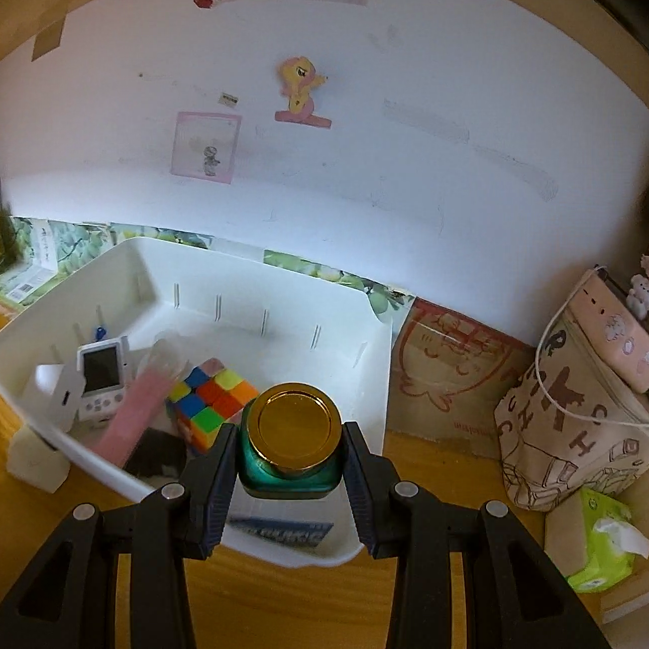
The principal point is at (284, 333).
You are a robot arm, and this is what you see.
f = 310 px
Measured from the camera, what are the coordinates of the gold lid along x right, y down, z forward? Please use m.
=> [0.000, 0.022, 0.098]
